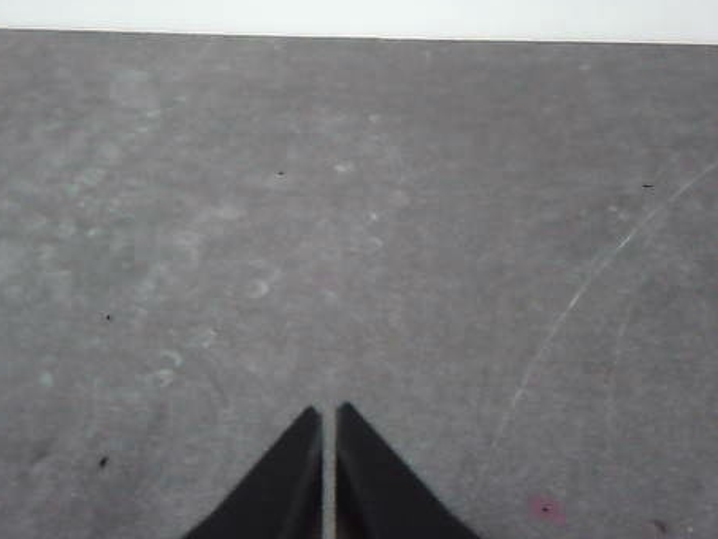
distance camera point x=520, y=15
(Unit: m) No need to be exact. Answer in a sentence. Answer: Point x=520, y=15 sits about 0.67 meters away.
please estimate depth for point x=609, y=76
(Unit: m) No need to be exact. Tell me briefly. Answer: 0.61 meters, roughly.
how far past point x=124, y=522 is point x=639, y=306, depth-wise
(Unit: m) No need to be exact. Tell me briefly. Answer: 0.11 meters, approximately.
